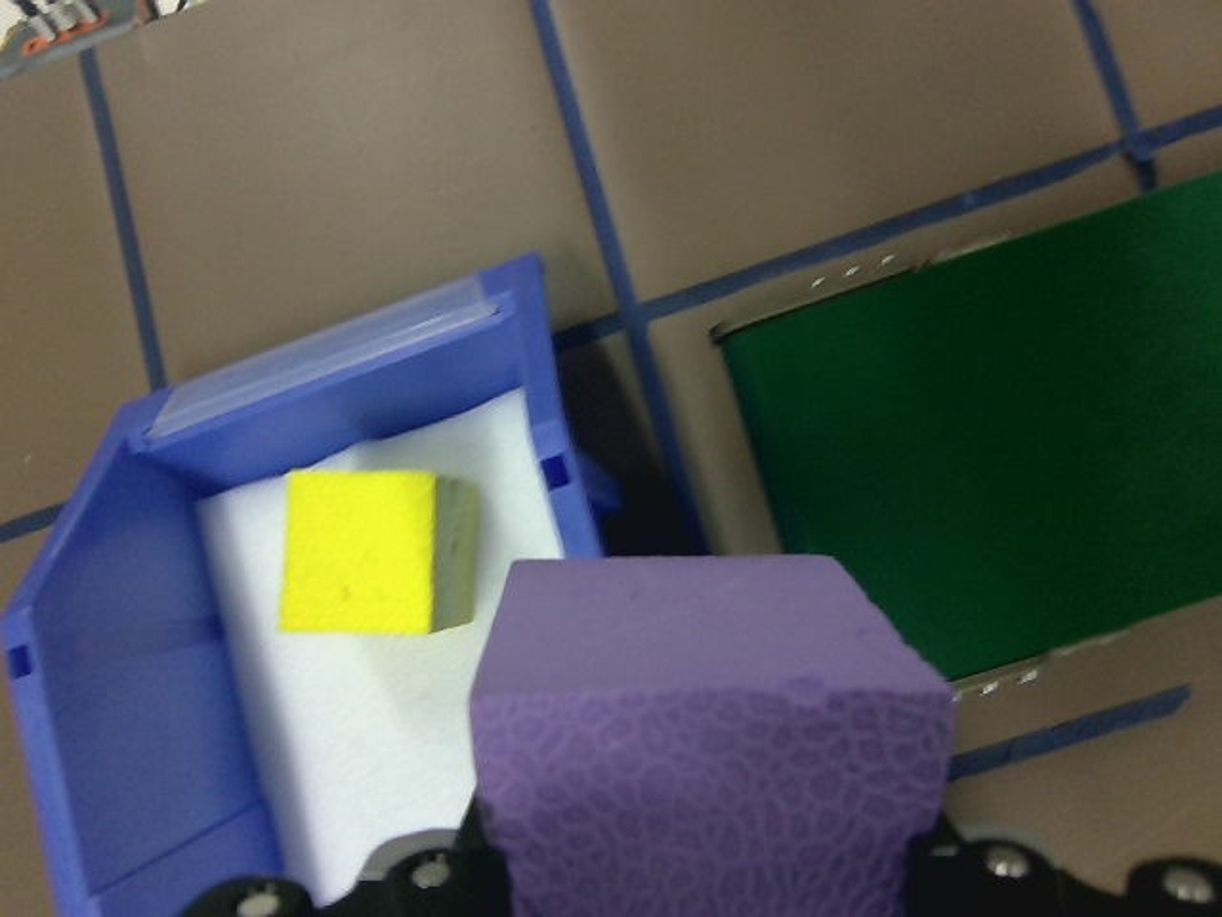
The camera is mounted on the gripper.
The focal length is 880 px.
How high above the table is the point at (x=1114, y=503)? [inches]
approx. 2.8 inches
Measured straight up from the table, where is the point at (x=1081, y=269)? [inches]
approx. 2.7 inches
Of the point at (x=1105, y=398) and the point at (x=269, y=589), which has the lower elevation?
the point at (x=269, y=589)
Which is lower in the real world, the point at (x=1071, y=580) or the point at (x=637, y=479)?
the point at (x=637, y=479)
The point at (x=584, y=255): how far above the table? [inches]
approx. 0.0 inches
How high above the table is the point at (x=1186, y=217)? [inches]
approx. 2.7 inches
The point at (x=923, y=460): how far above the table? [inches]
approx. 2.7 inches
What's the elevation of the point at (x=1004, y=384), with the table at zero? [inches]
approx. 2.7 inches
